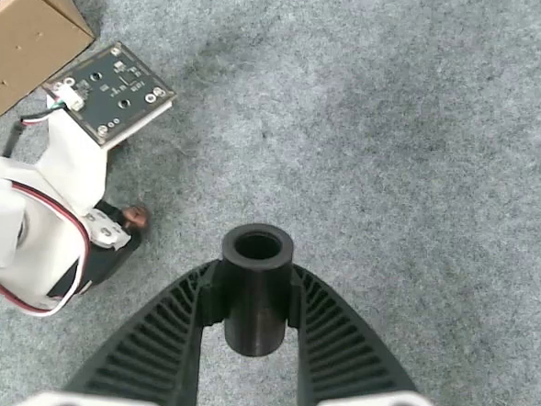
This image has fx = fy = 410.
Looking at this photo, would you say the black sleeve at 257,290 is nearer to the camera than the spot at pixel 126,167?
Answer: Yes
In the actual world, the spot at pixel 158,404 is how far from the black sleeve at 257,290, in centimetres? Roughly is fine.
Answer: Just about 4 cm.
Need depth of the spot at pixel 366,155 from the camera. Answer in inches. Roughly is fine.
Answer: 10 in or so.
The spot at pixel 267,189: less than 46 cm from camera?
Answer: Yes
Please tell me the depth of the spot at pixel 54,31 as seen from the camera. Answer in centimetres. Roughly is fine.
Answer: Roughly 28 cm from the viewpoint.
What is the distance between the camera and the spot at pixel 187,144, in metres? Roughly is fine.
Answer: Looks like 0.29 m.
